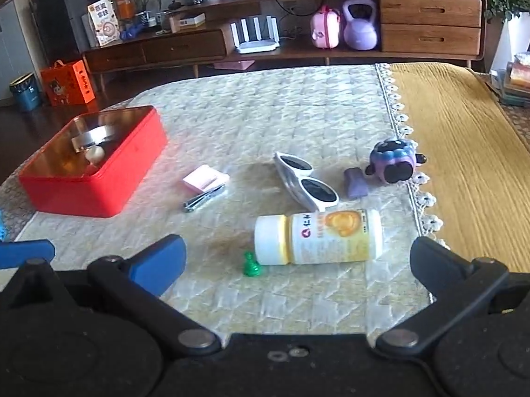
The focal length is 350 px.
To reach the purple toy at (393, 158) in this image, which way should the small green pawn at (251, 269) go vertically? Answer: up
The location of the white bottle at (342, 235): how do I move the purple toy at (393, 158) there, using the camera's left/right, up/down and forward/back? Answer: left: 6.1cm; down: 6.2cm; back: 7.3cm
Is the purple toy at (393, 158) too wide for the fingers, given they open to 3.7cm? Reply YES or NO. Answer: YES
